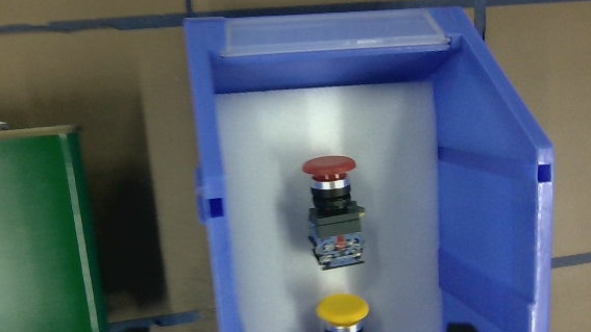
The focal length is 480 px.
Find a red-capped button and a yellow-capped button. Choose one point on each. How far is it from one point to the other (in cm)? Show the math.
Red-capped button: at (330, 168), depth ≈ 33.7 cm
Yellow-capped button: at (342, 310), depth ≈ 36.3 cm
Gap in the image plane ≈ 10.8 cm
Depth gap = 36.3 - 33.7 = 2.6 cm
Distance = √(gap in the image plane² + depth gap²) = √(10.8² + 2.6²) = 11.1 cm
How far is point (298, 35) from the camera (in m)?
0.325
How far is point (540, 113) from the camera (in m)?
0.425
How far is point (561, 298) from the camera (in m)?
0.452
